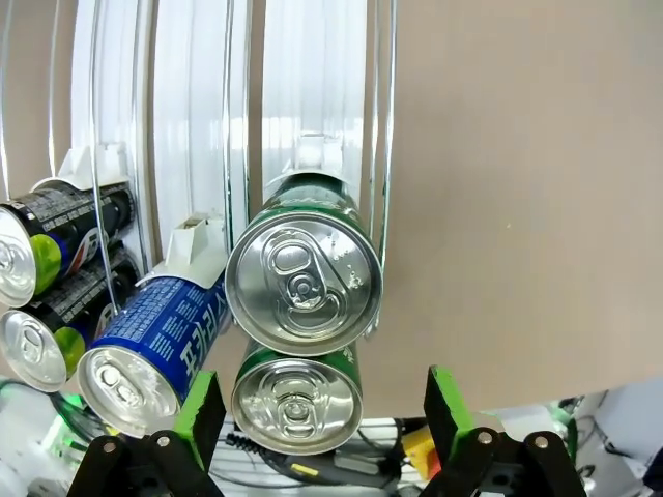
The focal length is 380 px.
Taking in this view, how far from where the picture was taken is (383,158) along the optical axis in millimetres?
244

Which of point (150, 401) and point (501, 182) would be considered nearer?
point (150, 401)

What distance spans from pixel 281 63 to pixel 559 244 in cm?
25.1

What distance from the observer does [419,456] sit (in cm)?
45.1

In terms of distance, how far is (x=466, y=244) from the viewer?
0.27m

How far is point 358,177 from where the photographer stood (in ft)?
0.80

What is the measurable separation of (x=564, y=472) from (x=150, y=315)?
0.17 meters

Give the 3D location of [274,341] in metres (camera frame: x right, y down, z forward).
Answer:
(-0.020, 0.028, 0.126)

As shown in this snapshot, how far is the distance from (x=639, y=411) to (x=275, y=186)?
1957mm

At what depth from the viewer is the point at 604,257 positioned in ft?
0.90

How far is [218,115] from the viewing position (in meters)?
0.23

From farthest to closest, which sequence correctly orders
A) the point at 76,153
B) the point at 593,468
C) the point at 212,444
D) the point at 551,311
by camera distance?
the point at 593,468
the point at 551,311
the point at 76,153
the point at 212,444

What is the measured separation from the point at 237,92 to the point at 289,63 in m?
0.04

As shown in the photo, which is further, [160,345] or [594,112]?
[594,112]

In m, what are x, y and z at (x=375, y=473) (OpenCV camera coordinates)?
(0.064, 0.319, 0.493)

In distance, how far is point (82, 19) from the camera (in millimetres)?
191

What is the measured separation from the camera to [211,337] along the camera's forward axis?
0.620 feet

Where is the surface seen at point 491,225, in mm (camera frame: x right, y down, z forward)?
(118, -24, 262)

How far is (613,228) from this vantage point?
0.27 m

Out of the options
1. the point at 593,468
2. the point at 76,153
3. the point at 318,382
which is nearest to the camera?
the point at 318,382

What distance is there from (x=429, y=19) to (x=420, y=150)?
3.67 inches

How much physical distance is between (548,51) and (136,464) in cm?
32.7
